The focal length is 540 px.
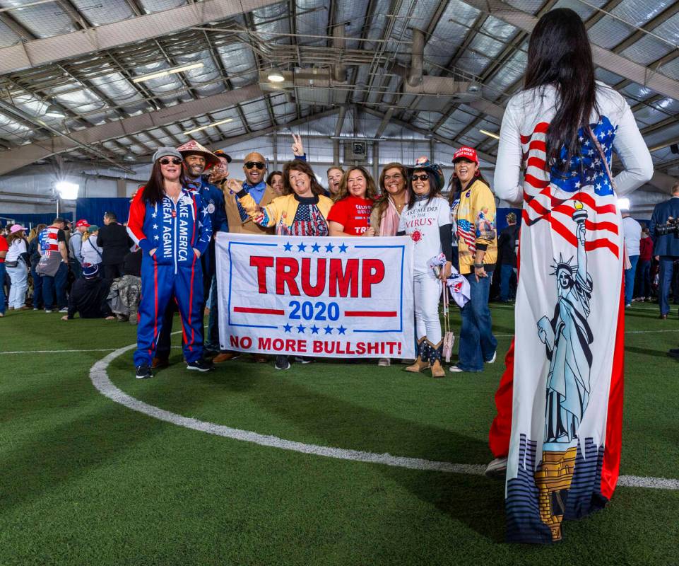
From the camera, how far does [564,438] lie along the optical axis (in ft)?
5.74

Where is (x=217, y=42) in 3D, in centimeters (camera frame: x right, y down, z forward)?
(-354, -701, 1578)

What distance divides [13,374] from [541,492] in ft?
13.8

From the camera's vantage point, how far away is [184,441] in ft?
8.90

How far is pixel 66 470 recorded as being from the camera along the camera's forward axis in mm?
2336

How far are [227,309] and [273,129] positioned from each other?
23.3m

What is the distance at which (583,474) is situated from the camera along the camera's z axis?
1.80 metres

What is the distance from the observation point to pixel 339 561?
1634 mm

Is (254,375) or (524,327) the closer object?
(524,327)

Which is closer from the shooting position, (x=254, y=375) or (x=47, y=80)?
(x=254, y=375)

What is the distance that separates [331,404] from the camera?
136 inches

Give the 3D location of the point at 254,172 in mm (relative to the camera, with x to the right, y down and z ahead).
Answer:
(-833, -1071, 5281)

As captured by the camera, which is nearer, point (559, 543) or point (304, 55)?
point (559, 543)

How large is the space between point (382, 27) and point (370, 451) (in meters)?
17.6

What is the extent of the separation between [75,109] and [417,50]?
11332 millimetres

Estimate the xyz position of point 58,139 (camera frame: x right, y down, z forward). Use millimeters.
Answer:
(-10417, -5340, 20125)

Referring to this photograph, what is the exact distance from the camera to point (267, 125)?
87.6ft

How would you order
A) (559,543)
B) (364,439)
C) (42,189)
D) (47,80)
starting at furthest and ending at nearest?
(42,189), (47,80), (364,439), (559,543)

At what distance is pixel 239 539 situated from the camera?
1757mm

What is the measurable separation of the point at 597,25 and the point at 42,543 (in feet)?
48.6

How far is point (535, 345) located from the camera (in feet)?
5.87

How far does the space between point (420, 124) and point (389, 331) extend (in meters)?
23.6

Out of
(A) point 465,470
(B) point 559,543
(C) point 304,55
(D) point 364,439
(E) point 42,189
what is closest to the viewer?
(B) point 559,543
